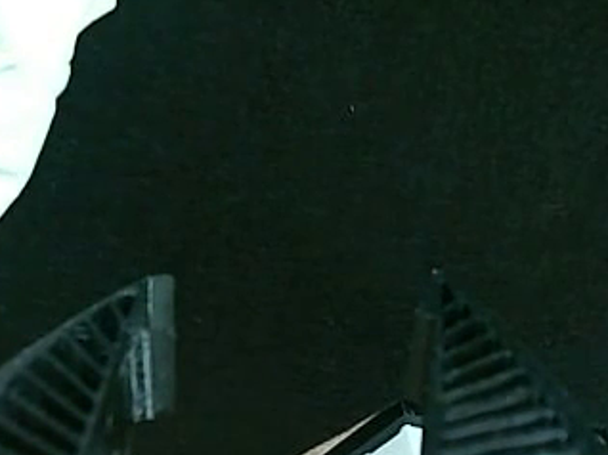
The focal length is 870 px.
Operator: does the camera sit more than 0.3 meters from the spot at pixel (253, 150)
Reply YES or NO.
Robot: NO
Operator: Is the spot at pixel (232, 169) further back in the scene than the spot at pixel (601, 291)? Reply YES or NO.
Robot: NO
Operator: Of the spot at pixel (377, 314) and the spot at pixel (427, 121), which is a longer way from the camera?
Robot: The spot at pixel (377, 314)
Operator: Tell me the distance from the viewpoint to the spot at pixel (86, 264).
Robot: 0.242 meters
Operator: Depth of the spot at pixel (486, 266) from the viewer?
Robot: 0.256 meters
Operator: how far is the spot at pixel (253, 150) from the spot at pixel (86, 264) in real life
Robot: 0.059 meters
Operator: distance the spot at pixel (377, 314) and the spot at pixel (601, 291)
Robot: 0.066 meters
